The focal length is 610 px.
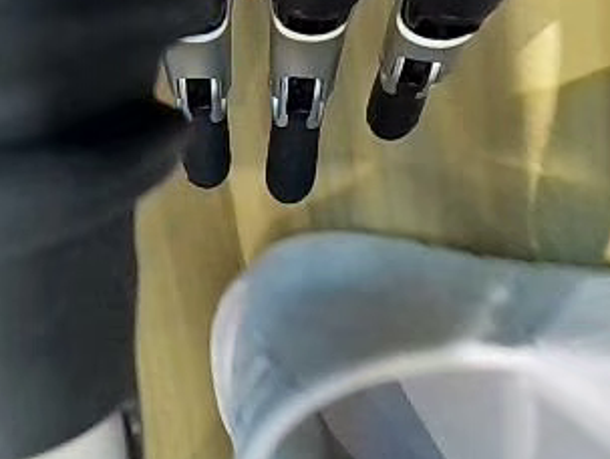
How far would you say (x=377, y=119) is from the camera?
0.153 metres

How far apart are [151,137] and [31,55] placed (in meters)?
0.013

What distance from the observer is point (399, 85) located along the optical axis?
0.134 meters

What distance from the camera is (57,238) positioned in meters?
0.049

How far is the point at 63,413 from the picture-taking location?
0.179ft

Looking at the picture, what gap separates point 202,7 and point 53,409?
4.1cm

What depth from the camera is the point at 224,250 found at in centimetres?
26.1

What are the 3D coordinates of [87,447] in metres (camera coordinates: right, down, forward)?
(-0.021, 0.021, 0.058)

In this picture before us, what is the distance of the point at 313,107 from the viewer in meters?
0.144

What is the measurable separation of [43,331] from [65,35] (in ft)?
0.082

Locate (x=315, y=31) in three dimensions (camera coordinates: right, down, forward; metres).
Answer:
(0.002, -0.040, 0.122)

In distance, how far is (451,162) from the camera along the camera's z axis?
15.7 centimetres

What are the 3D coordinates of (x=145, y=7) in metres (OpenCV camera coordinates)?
(-0.014, -0.019, 0.051)

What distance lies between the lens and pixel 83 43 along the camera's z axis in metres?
0.047

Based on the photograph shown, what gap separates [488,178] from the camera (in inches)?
5.90
